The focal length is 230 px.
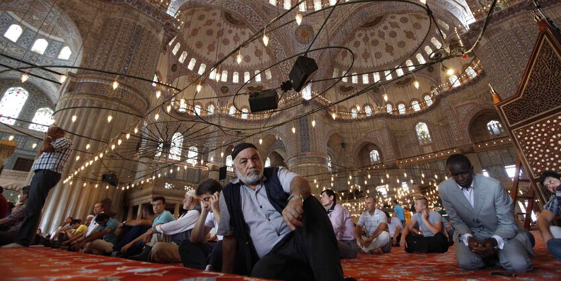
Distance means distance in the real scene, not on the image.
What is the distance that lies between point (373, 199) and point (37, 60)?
17.0 m

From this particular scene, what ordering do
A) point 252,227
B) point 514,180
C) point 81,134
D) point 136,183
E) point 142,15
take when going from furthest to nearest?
1. point 136,183
2. point 142,15
3. point 81,134
4. point 514,180
5. point 252,227

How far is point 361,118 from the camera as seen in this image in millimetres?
16609

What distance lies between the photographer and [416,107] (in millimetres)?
15945

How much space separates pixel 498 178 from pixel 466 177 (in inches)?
554

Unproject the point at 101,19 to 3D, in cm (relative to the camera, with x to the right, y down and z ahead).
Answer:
(-611, -415, 801)

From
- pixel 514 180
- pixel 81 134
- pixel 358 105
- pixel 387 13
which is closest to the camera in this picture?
pixel 514 180

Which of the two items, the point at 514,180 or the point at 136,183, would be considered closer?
the point at 514,180

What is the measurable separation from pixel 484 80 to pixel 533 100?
10273 mm

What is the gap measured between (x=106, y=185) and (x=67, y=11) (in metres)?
6.01

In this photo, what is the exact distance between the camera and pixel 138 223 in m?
2.84

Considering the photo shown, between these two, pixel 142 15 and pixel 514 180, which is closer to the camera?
pixel 514 180

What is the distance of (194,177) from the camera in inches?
535

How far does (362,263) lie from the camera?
247 centimetres

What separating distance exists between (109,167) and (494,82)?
12.2 meters

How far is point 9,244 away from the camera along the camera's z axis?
250 centimetres

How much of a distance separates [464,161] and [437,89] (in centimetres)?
1580

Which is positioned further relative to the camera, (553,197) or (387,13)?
(387,13)

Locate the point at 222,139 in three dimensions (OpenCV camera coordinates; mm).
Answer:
(-3790, -65, 15180)

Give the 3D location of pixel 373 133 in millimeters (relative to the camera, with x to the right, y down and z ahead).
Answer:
(6420, -485, 16094)

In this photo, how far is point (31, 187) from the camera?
2559mm

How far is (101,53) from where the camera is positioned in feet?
24.1

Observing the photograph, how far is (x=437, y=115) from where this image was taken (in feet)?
48.7
